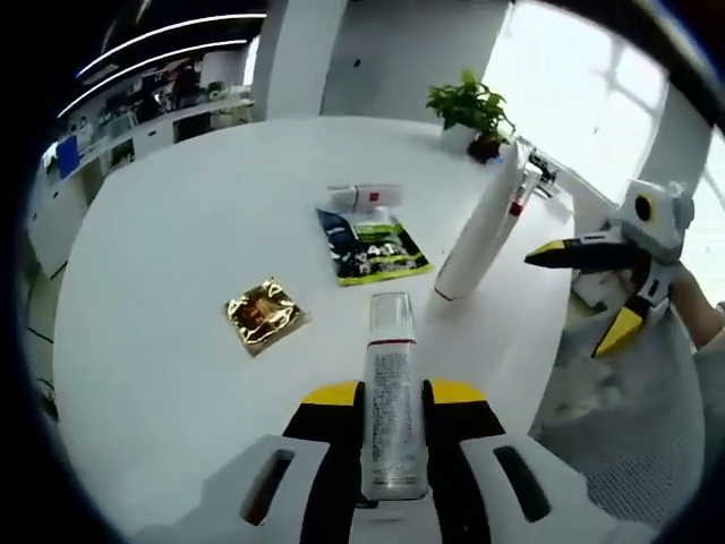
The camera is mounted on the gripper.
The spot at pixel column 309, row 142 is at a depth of 57.7cm.
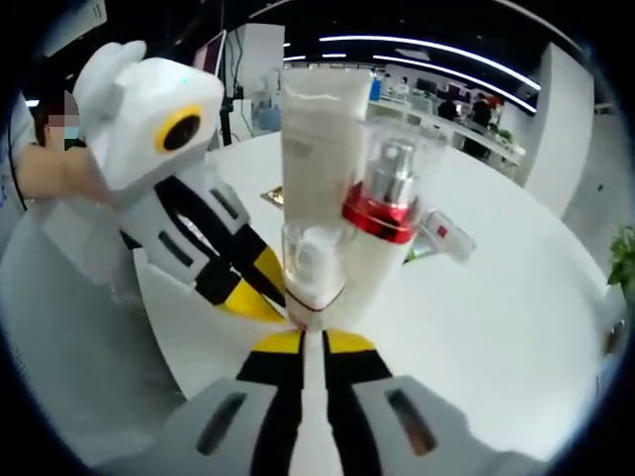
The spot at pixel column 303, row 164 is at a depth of 11.0cm.
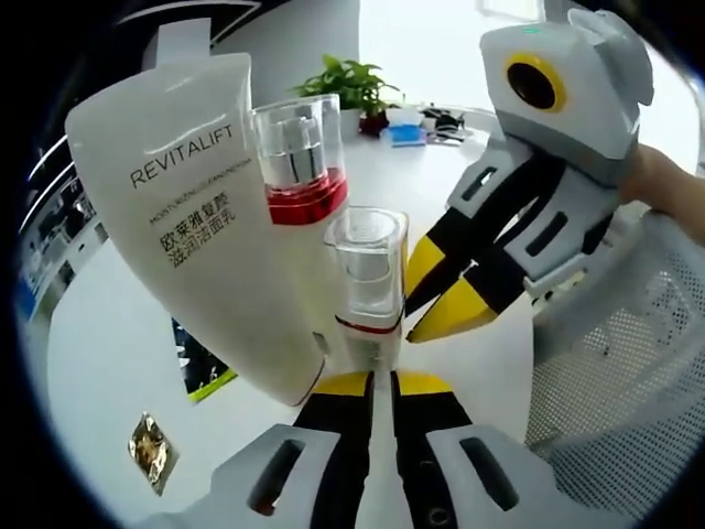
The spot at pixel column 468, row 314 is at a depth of 9.7cm.
